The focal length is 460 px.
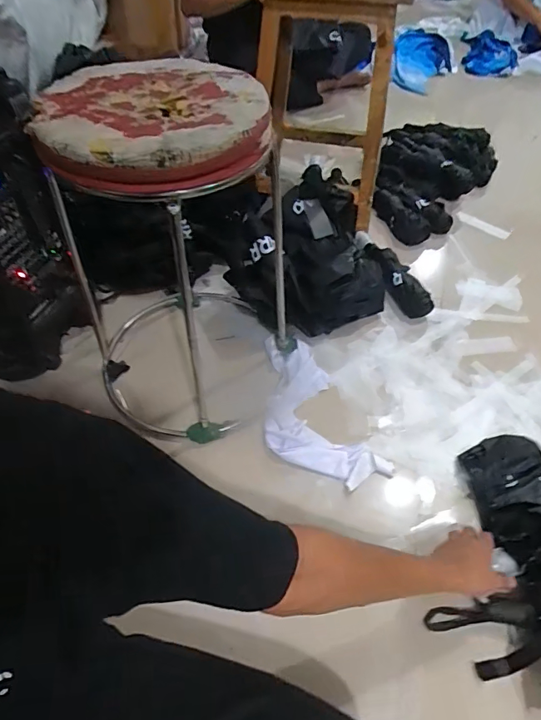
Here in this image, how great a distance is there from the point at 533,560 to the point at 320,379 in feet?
1.404

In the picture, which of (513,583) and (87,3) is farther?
(87,3)

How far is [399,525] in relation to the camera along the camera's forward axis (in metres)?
0.723

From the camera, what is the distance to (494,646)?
0.604 meters

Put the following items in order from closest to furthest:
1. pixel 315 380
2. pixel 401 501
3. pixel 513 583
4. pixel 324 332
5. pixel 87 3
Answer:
1. pixel 513 583
2. pixel 401 501
3. pixel 315 380
4. pixel 324 332
5. pixel 87 3

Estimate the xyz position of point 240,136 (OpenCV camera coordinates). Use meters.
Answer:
(-0.032, -0.240, 0.497)

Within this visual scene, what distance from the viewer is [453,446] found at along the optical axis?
31.17 inches

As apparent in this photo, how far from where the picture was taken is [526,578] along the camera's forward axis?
62.1 cm

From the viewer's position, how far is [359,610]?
0.631 meters

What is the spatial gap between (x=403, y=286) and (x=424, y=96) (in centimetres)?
122.7

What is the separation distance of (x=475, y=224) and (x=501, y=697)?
103.1 cm

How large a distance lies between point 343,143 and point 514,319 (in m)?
0.692

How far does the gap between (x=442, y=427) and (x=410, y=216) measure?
1.979 feet

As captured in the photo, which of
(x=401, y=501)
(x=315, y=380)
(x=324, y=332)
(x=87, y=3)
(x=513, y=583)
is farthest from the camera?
(x=87, y=3)

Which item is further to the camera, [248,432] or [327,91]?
[327,91]

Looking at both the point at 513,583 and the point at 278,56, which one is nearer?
the point at 513,583

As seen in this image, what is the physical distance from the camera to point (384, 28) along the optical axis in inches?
32.67

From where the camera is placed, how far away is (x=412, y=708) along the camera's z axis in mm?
565

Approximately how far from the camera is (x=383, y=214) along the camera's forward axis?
1.186 m

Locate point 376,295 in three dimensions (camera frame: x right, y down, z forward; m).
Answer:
(0.226, -0.138, 0.989)

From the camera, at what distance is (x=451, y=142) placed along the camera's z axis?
4.196 ft

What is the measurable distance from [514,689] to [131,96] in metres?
0.868

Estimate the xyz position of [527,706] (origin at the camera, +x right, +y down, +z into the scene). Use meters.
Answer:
(0.315, 0.425, 0.569)
